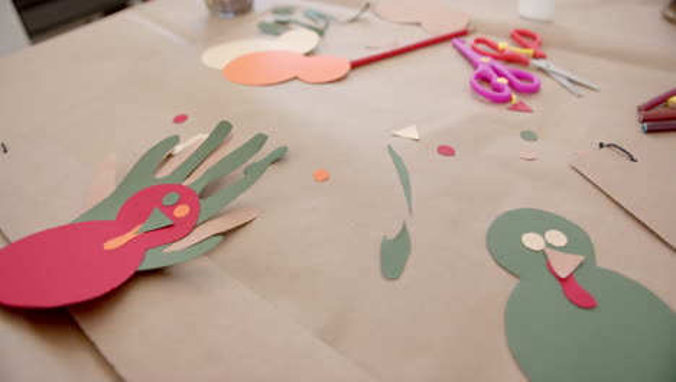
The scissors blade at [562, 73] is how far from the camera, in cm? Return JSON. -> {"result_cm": 62.3}
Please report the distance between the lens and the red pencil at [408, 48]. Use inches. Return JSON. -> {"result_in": 27.3}
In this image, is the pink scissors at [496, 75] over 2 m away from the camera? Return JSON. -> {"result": false}
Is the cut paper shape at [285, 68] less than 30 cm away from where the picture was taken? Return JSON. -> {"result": false}
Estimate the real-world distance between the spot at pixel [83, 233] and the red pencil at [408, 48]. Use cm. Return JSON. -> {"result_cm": 44.3}
